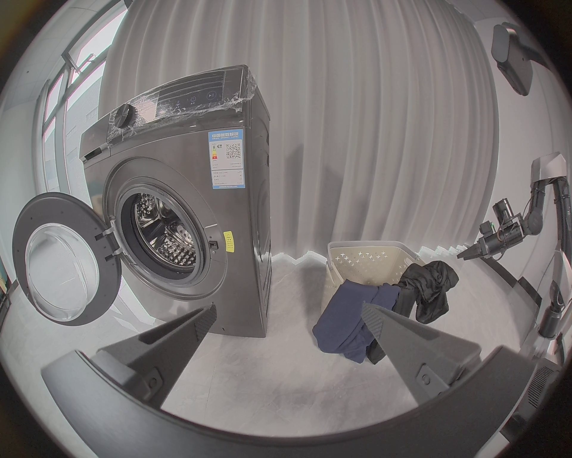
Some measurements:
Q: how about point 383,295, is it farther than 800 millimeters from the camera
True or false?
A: false
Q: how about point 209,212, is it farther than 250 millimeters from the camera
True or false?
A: true
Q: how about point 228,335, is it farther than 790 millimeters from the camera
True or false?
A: false
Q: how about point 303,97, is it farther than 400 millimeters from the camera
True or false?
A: true
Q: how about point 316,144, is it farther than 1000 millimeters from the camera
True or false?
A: false
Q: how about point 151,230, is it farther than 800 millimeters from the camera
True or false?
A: false
